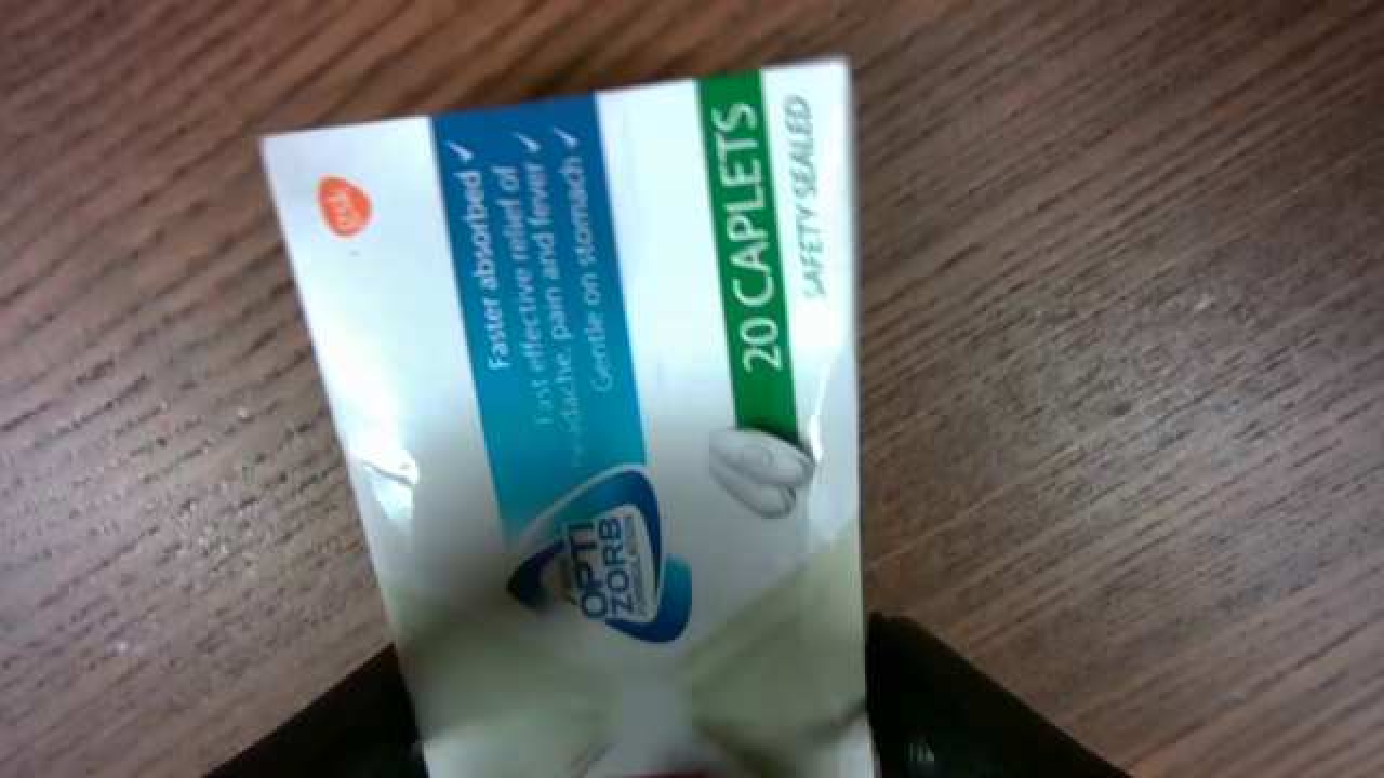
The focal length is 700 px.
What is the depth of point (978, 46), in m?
0.084
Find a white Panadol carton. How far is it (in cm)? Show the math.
Location: (574, 256)
Opposite edges: (340, 435), (855, 418)
Span in the image = sqrt((855 - 340)^2 + (435 - 418)^2) = 515 px
Actual span ≈ 4.7 cm
Distance = focal length * actual span / span in the image = 700 * 4.7 / 515 = 6.4 cm
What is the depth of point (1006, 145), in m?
0.087
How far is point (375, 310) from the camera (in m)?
0.060
